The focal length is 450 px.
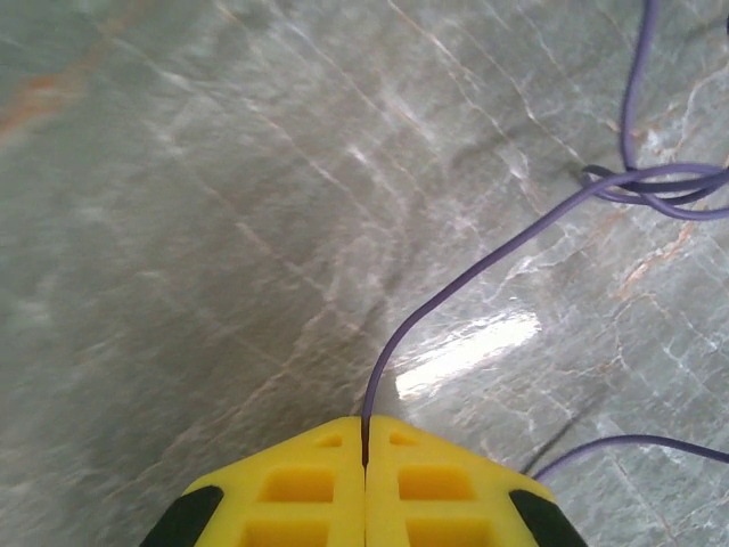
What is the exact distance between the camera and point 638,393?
0.113 m

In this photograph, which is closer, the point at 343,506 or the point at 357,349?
the point at 343,506

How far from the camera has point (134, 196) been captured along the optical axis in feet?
0.271

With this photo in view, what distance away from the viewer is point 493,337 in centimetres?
10.2

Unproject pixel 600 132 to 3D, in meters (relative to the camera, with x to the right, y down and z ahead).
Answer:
(0.055, -0.032, 0.101)

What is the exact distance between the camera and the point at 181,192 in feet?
0.276

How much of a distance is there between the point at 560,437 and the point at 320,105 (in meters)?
0.096

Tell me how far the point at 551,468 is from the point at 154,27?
5.05 inches

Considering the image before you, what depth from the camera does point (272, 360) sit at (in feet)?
0.303

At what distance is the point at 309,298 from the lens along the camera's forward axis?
0.092m

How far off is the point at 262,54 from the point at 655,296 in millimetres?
106

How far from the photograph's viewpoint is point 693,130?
0.106 meters

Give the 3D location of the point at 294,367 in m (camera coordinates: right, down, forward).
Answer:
(-0.013, 0.019, 0.094)

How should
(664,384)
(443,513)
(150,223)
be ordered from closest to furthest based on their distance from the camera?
(443,513) → (150,223) → (664,384)

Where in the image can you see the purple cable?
[477, 268]

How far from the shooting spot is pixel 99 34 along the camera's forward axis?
7.8 centimetres

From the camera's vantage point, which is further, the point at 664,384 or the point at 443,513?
the point at 664,384

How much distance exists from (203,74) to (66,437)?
2.91 inches
